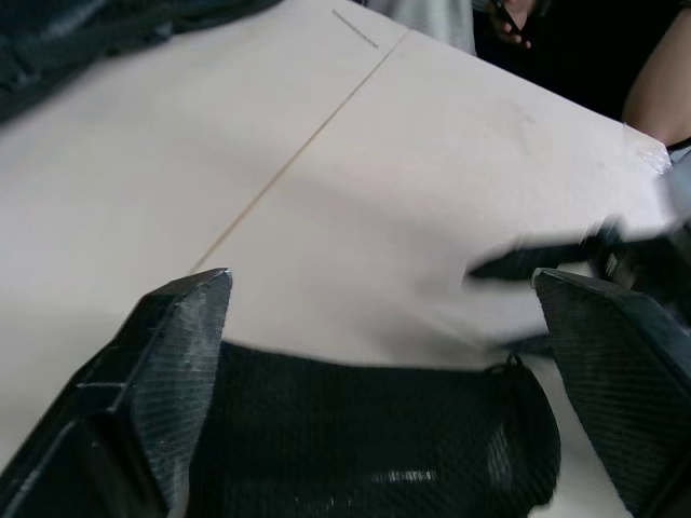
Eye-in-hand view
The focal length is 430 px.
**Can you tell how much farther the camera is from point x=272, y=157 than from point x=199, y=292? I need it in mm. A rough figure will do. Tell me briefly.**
Point x=272, y=157 is farther by 249 mm.

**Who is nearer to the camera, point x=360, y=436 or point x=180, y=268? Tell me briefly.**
Closer: point x=360, y=436

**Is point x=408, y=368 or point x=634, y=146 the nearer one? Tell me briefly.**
Point x=408, y=368 is closer.

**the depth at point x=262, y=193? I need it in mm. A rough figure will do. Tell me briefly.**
Its depth is about 301 mm.

